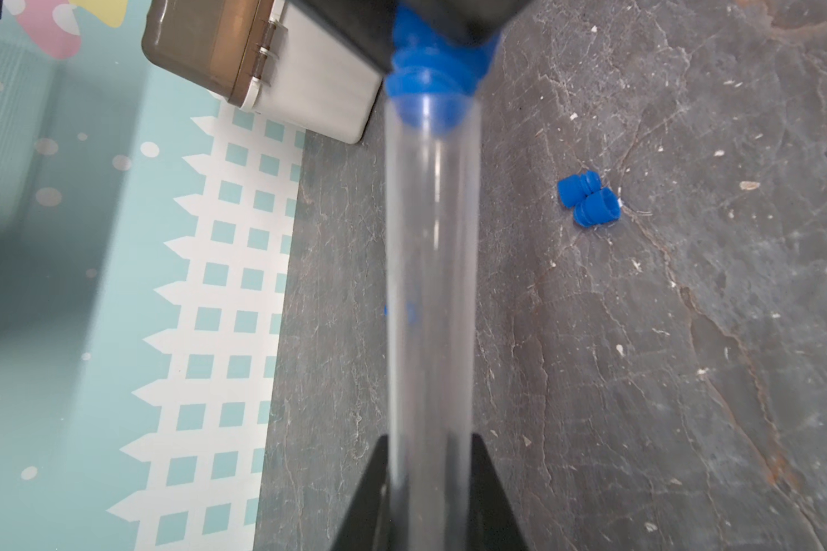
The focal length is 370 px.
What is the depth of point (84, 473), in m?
0.426
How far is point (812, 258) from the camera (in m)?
0.141
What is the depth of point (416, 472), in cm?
6.4
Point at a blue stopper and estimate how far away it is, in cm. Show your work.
Position in the image: (597, 209)
Opposite edges: (574, 213), (618, 201)
Apparent span = √((618 − 574)² + (213 − 201)²) = 46 px
Real span ≈ 2.3 cm
Distance from the camera = focal length × real span ÷ apparent span = 370 × 2.3 ÷ 46 = 18.5 cm
